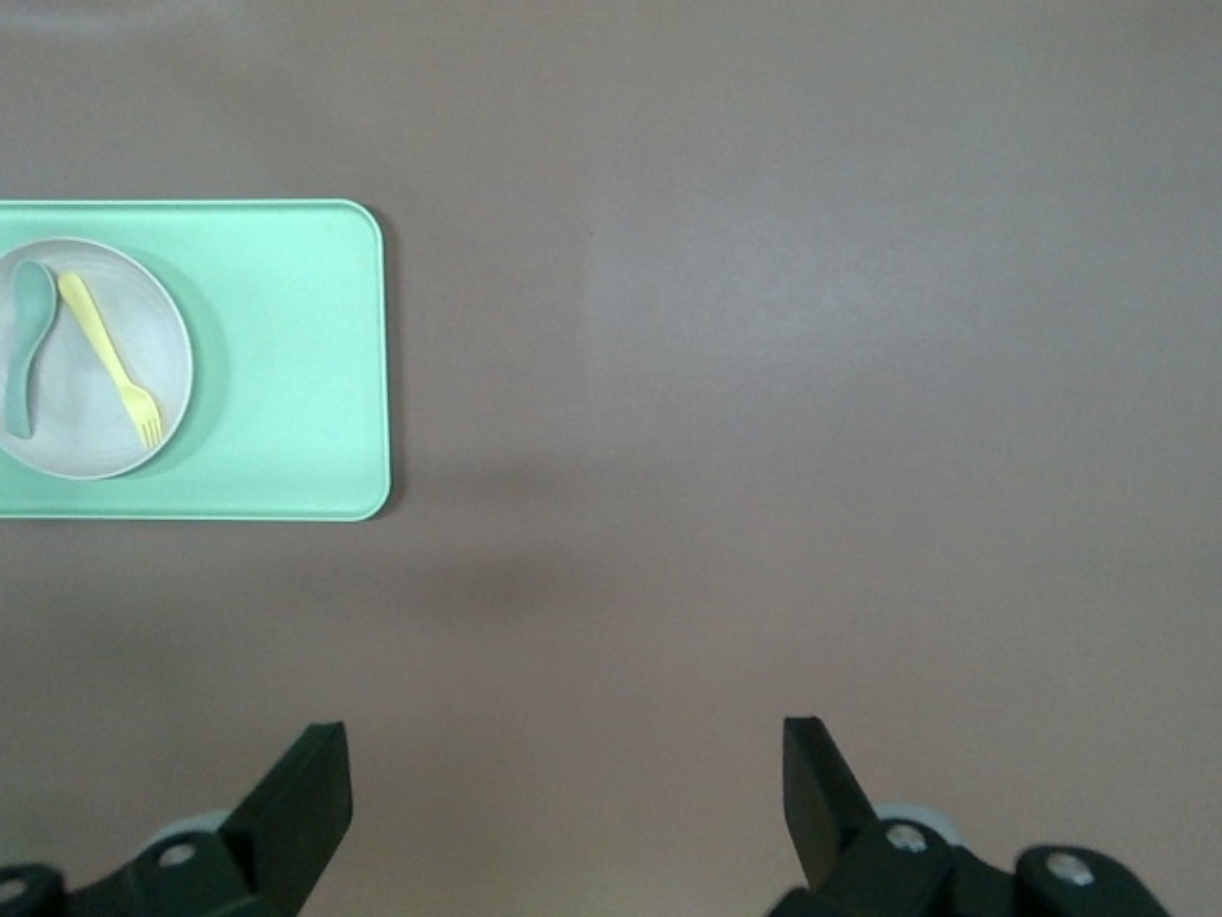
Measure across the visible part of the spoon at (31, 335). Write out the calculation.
Physical size ≈ 14.9 cm
Opposite edges: (23, 438), (37, 263)
Apparent size = sqrt((37 - 23)^2 + (438 - 263)^2) = 176 px
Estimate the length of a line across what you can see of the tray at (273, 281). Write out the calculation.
Physical size ≈ 26.6 cm
Opposite edges: (195, 203), (195, 518)
Apparent size = 518 - 203 = 315 px
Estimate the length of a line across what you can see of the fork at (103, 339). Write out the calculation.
Physical size ≈ 15.8 cm
Opposite edges: (67, 273), (160, 442)
Apparent size = sqrt((160 - 67)^2 + (442 - 273)^2) = 193 px
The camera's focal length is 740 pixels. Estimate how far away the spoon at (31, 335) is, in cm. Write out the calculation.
Depth = focal length * physical size / apparent size = 740 * 14.9 / 176 = 62.6 cm
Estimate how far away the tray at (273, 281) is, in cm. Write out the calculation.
Depth = focal length * physical size / apparent size = 740 * 26.6 / 315 = 62.5 cm
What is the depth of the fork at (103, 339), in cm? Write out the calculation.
Depth = focal length * physical size / apparent size = 740 * 15.8 / 193 = 60.6 cm
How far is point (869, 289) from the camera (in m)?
0.59
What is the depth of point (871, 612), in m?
0.63
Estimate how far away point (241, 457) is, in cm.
63.0
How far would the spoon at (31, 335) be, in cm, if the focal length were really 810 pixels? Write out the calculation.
Depth = focal length * physical size / apparent size = 810 * 14.9 / 176 = 68.6 cm
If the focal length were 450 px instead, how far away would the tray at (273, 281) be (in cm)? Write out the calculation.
Depth = focal length * physical size / apparent size = 450 * 26.6 / 315 = 38.0 cm
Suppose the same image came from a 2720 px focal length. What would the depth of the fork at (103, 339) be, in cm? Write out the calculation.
Depth = focal length * physical size / apparent size = 2720 * 15.8 / 193 = 222.7 cm
